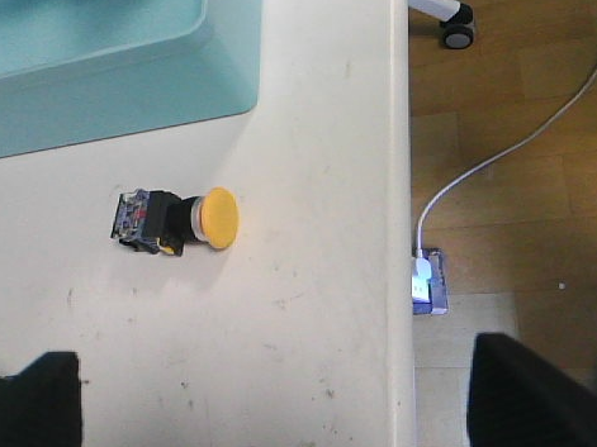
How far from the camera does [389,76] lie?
0.411 metres

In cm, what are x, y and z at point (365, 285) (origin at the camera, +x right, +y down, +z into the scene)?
(3.9, 3.6, 36.5)

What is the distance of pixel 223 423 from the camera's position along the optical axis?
36.5 centimetres

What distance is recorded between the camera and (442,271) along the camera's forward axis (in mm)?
1176

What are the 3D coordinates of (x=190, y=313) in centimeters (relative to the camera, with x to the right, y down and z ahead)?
(-6.8, 5.7, 39.7)

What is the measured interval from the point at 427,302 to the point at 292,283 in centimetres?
80.5

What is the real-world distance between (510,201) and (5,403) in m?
1.189

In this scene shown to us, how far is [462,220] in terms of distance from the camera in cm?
120.4

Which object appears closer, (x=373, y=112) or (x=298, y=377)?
(x=298, y=377)

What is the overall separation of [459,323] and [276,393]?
2.746ft

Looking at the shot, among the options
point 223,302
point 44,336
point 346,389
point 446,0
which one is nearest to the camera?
point 346,389

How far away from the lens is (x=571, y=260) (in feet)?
3.642

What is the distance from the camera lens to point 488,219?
3.895 feet

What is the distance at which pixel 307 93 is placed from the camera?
1.404 feet

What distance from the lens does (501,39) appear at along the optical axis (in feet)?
4.319

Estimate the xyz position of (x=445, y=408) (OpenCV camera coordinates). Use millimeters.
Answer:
(250, 314, 1094)

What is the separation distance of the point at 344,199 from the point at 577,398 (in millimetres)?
308

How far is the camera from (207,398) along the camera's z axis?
1.226 feet

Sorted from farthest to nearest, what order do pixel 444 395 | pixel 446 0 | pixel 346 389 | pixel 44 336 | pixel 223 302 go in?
pixel 446 0 > pixel 444 395 > pixel 44 336 > pixel 223 302 > pixel 346 389

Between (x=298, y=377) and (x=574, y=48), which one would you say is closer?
(x=298, y=377)

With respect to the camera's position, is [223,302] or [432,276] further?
[432,276]

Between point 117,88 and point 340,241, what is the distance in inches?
6.84

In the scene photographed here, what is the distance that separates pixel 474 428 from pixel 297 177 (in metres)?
0.310
